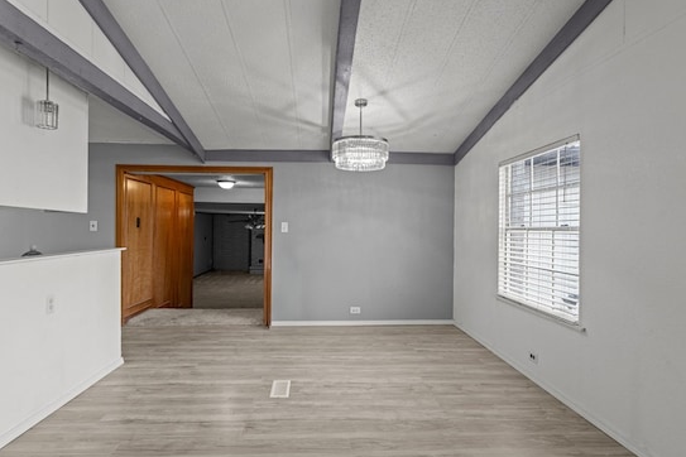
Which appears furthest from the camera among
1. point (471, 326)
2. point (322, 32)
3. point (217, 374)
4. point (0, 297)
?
point (471, 326)

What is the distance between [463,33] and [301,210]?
2957 mm

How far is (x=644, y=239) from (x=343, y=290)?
3.51 m

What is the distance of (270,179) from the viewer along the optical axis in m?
5.09

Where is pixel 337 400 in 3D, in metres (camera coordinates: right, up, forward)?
(-0.04, -1.30, 2.89)

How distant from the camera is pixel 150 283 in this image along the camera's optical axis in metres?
6.13

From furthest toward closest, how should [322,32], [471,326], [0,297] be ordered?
[471,326], [322,32], [0,297]

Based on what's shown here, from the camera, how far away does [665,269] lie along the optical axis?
2.09 meters

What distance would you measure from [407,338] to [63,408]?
10.8 ft

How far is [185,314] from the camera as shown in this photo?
219 inches

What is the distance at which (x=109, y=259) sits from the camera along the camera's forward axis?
3504 millimetres

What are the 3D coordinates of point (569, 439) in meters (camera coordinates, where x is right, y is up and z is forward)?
(1.41, -1.32, 2.39)

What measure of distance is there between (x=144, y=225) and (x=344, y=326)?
3468mm

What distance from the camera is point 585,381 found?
8.81 ft

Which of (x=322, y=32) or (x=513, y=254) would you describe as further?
(x=513, y=254)

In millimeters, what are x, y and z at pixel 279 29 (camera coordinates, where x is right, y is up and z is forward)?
(-466, 1468, 2792)

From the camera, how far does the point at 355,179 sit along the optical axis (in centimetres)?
515

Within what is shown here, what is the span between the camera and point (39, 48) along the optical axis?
84.6 inches

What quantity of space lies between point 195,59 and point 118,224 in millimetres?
2819

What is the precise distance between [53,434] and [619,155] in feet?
13.0

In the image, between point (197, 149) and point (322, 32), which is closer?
point (322, 32)

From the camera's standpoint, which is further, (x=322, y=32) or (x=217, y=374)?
(x=217, y=374)

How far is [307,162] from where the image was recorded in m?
5.10
